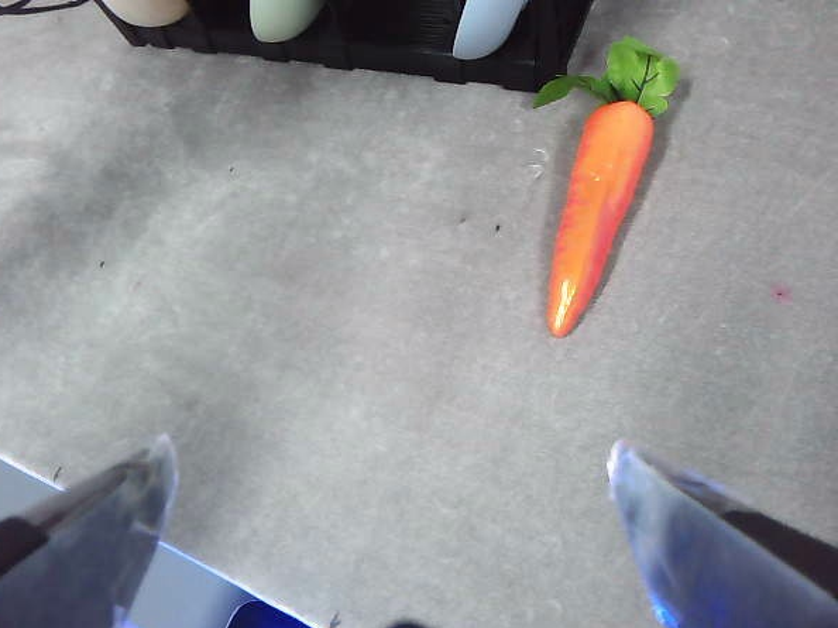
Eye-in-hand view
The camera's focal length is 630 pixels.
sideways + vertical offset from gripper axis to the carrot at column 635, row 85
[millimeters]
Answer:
Right by 141 mm, up by 74 mm.
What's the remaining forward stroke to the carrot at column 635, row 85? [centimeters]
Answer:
29.1 cm.
